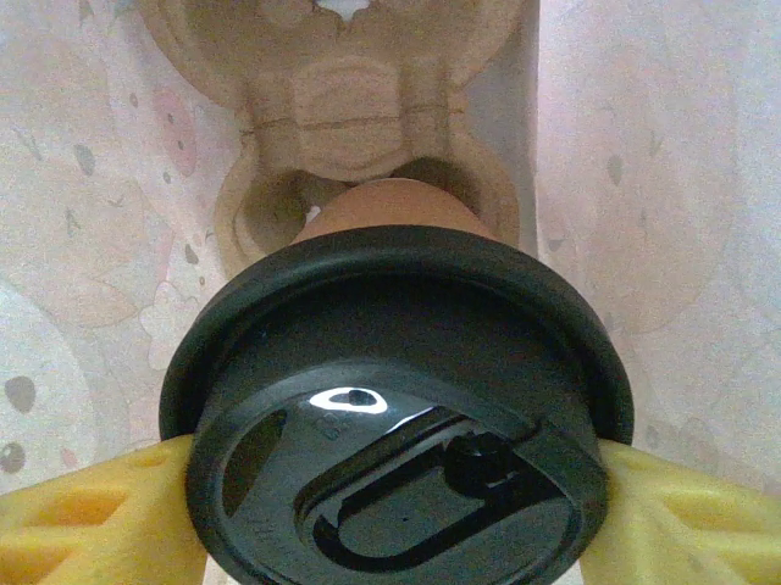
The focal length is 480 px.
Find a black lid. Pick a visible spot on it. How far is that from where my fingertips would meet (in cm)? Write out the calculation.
Where the fingertips would meet: pixel (395, 463), depth ~ 9.4 cm
Black lid: pixel (397, 395), depth ~ 6.6 cm
Ahead = object depth - fingertip depth = 6.6 - 9.4 = -2.8 cm
Right of the fingertips ~ 0.0 cm
Down from the fingertips ~ -1.9 cm
Distance = sqrt(ahead**2 + right**2 + down**2) = sqrt((-2.8)**2 + 0.0**2 + (-1.9)**2) = 3.4 cm
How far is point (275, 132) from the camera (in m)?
0.149
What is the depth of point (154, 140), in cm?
13.4
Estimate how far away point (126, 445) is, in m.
0.110
